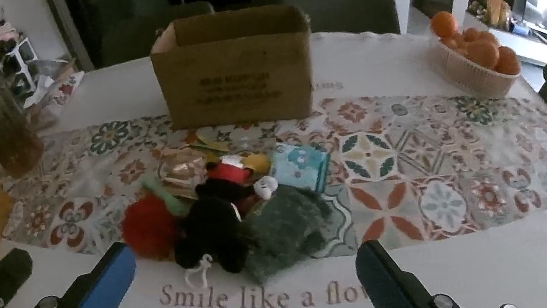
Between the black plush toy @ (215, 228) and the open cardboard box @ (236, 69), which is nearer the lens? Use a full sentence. Weighing the open cardboard box @ (236, 69) against the black plush toy @ (215, 228) for camera distance, the nearer is the black plush toy.
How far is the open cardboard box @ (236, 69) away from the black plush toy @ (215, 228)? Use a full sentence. Taking depth into account, the open cardboard box @ (236, 69) and the black plush toy @ (215, 228) are 8.7 inches apart.
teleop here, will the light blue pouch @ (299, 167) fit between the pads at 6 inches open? Yes
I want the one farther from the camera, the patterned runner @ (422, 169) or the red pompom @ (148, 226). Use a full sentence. In terms of distance to the camera, between the patterned runner @ (422, 169) and the red pompom @ (148, 226) the larger belongs to the patterned runner.
